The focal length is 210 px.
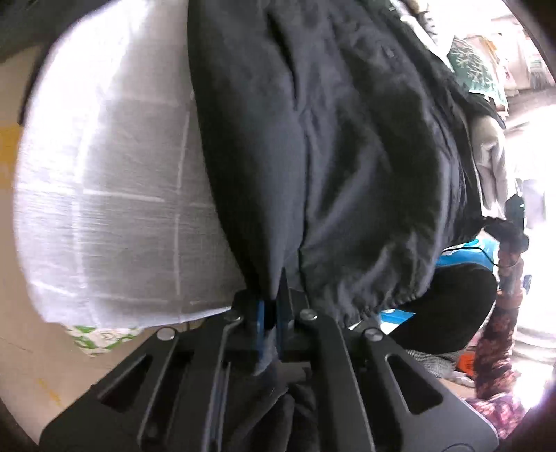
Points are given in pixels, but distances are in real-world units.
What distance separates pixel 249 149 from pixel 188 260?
62mm

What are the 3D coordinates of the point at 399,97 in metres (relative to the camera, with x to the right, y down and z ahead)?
(0.110, -0.106, 0.135)

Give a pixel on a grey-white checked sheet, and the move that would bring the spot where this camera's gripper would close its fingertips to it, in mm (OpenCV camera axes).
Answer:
(115, 195), offset (-75, -48, -47)

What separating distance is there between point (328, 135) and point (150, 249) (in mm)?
117

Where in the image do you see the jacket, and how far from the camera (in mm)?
[348, 156], 125 mm

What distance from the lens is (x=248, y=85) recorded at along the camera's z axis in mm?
86

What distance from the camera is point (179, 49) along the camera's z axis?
3.64 inches

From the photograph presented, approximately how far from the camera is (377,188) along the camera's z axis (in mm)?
142

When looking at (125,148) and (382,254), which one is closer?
(125,148)

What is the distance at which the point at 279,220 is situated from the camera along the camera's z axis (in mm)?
96

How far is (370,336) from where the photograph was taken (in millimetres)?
61

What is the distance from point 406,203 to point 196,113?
0.166 m

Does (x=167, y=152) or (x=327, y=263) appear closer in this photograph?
(x=167, y=152)

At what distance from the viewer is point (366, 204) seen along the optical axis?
0.452ft

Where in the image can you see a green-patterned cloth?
(101, 339)

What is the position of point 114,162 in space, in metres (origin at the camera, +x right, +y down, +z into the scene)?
(-0.077, -0.030, 0.082)

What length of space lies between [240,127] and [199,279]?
0.078 m

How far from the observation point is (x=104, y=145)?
79mm

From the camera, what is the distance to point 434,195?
149 millimetres

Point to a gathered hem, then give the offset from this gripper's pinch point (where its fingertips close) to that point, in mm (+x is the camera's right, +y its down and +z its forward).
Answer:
(382, 303), offset (89, 29, 13)

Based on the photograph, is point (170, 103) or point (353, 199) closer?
point (170, 103)
